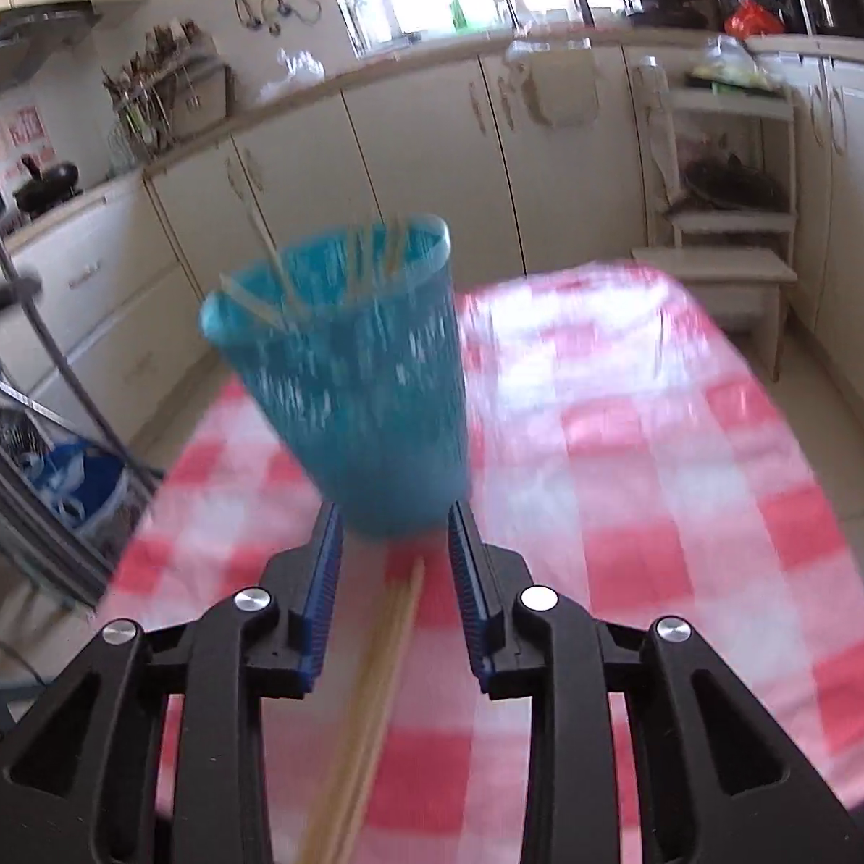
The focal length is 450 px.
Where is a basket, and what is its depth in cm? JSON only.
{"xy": [363, 384], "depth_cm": 18.9}
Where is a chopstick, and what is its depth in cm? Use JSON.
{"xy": [350, 777], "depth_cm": 15.4}
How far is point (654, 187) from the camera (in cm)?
93.4
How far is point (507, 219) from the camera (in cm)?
112.0
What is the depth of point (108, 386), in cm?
110.9
